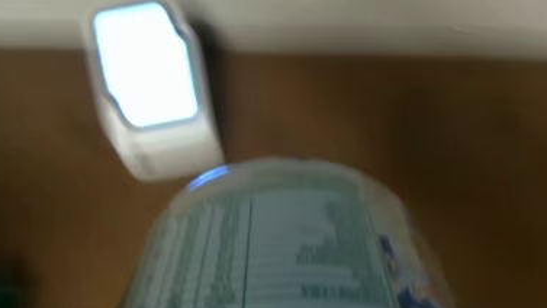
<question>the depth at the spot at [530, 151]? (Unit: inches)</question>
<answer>17.6</answer>
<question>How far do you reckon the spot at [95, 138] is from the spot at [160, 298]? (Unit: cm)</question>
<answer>43.1</answer>
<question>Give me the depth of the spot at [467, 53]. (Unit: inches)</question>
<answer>19.3</answer>
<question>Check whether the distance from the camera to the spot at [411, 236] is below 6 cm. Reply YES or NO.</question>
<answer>NO</answer>
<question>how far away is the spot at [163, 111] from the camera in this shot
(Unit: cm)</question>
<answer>40.7</answer>
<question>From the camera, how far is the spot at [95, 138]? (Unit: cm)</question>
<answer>46.8</answer>
